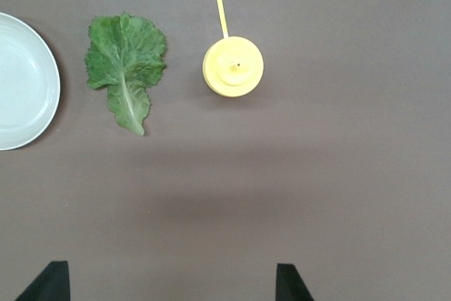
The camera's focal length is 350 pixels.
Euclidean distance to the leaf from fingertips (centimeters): 40
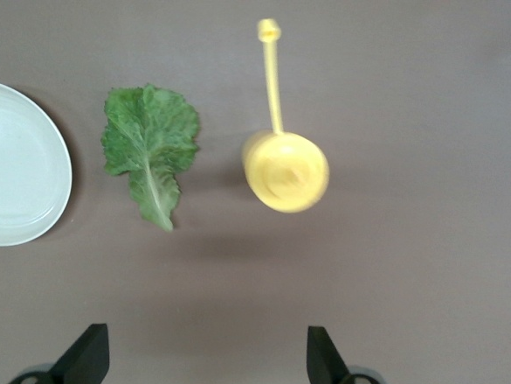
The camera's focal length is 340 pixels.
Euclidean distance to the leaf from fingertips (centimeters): 30
